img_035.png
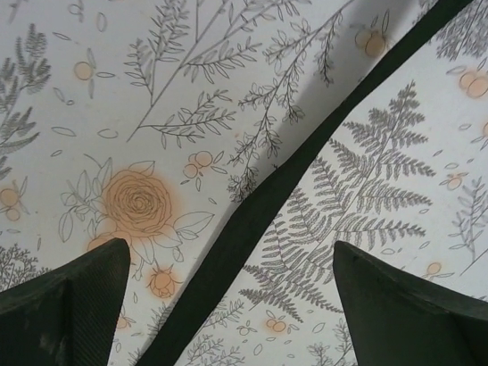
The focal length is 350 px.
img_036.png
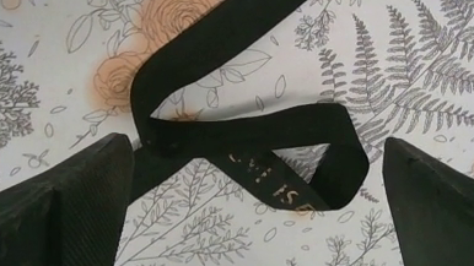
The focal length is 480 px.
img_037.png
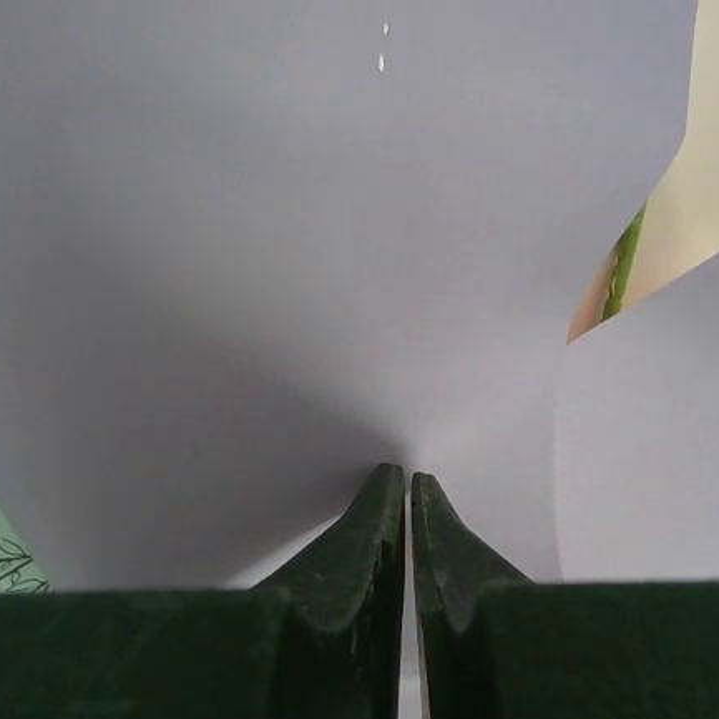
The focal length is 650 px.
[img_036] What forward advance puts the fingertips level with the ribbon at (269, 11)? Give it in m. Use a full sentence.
In the gripper's forward direction, the gap from the tips to the ribbon at (269, 11) measures 0.094 m.
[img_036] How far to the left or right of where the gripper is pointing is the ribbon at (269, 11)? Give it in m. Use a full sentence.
Laterally, the ribbon at (269, 11) lies away from the gripper tips by 0.006 m to the right.
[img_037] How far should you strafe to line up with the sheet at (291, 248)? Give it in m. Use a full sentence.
To be in line with the sheet at (291, 248), the fingertips should slide 0.023 m to the left.
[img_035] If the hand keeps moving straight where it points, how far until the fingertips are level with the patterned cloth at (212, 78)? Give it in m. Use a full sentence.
For the fingertips to be even with the patterned cloth at (212, 78), the arm must advance 0.085 m.
